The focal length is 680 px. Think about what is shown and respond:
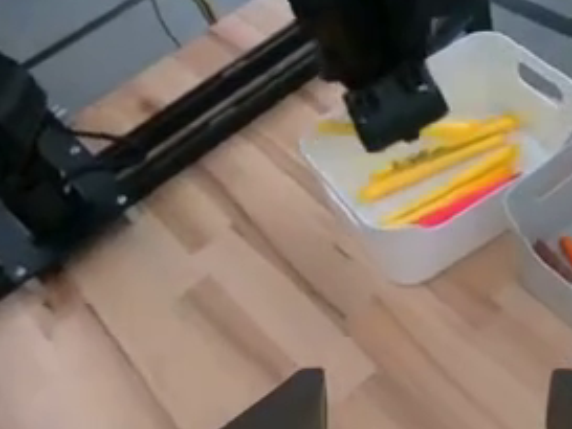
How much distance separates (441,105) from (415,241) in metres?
0.11

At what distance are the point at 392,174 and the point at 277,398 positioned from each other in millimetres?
506

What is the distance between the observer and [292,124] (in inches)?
27.12

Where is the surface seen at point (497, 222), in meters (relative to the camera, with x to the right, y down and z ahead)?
(0.163, 0.006, 0.507)

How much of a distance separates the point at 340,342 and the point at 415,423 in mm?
90

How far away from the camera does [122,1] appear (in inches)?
106.81

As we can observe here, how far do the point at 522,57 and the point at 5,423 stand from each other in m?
0.50

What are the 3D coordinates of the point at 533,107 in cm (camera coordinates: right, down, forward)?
(20.7, -8.9, 55.5)

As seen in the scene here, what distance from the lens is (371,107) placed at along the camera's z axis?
41.0 cm

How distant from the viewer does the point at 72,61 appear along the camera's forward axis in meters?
2.55

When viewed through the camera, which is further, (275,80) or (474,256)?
(275,80)

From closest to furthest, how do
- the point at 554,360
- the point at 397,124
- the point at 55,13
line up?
the point at 397,124 → the point at 554,360 → the point at 55,13

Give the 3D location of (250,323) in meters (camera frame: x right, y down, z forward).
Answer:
(-0.027, 0.087, 0.544)

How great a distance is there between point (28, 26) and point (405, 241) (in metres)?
2.61

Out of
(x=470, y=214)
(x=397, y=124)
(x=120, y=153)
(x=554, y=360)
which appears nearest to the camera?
(x=397, y=124)

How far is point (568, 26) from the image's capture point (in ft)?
6.43

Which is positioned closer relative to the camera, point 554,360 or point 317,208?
point 554,360

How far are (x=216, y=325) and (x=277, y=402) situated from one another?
1.549 ft

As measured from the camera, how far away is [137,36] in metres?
2.54

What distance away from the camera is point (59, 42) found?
8.680 feet

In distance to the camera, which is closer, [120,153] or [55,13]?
[120,153]

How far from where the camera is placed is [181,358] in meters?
0.54

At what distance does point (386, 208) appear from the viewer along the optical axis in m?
0.57
